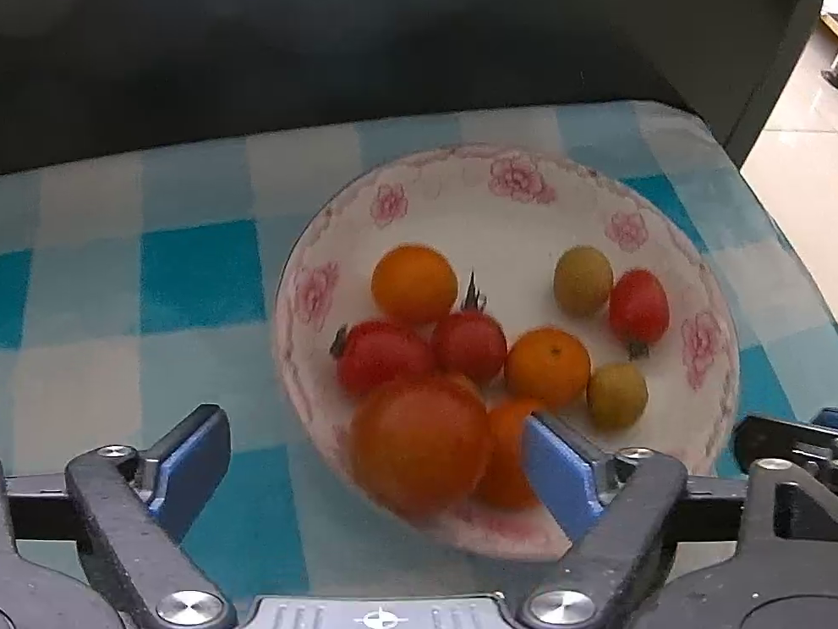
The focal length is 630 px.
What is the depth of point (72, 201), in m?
0.29
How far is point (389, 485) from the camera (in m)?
0.18
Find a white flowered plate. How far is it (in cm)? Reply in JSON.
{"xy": [501, 209], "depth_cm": 29.1}
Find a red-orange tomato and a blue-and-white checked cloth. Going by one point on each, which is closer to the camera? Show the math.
Red-orange tomato: pixel (416, 438), depth: about 17.7 cm
Blue-and-white checked cloth: pixel (59, 311), depth: about 26.0 cm
Compare the depths: 17.7 < 26.0
Closer: red-orange tomato
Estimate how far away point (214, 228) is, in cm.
29.3
